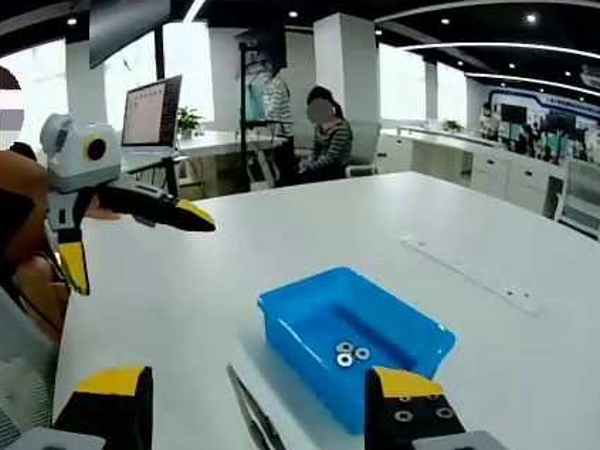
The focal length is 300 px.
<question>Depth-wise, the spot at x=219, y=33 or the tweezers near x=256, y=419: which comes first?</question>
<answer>The tweezers near x=256, y=419.</answer>
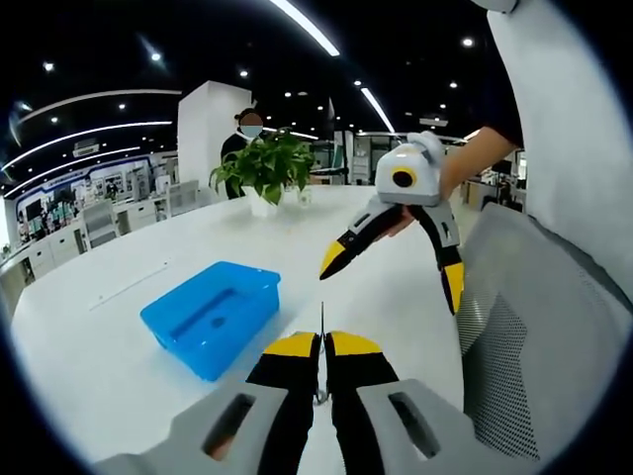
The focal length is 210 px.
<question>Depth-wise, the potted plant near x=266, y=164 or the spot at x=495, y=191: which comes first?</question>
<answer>The potted plant near x=266, y=164.</answer>
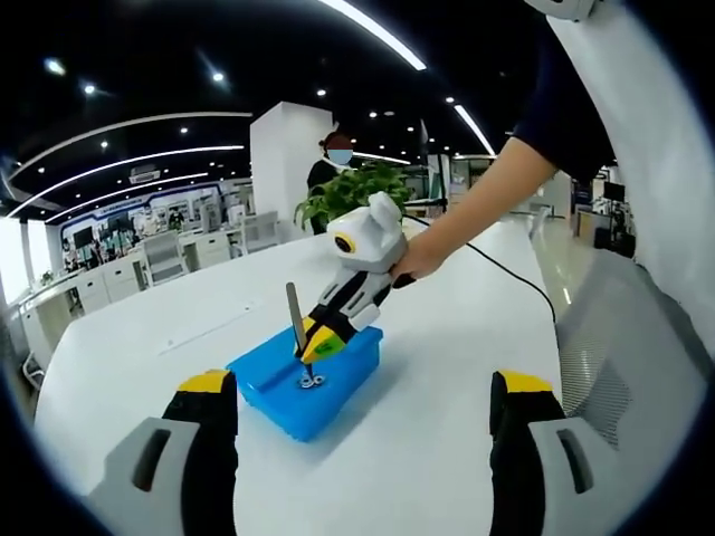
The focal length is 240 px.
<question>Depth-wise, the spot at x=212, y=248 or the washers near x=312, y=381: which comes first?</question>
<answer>The washers near x=312, y=381.</answer>
